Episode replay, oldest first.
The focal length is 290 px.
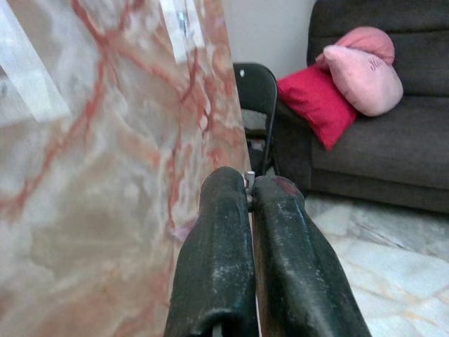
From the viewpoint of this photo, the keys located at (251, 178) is 0.099 meters away.
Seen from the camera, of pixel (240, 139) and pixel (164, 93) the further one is pixel (240, 139).
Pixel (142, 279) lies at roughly 0.374 meters from the camera.
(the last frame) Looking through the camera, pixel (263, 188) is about 0.087 meters away.
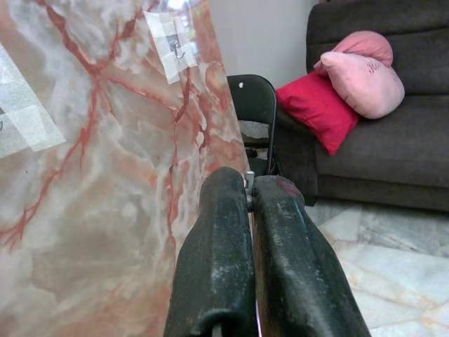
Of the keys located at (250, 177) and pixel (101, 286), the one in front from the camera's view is the keys located at (250, 177).
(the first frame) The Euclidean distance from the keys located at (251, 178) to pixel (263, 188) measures 0.013 meters.
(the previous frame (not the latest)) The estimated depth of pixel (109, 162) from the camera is 0.322 meters.
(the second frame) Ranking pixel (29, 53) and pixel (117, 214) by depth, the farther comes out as pixel (117, 214).
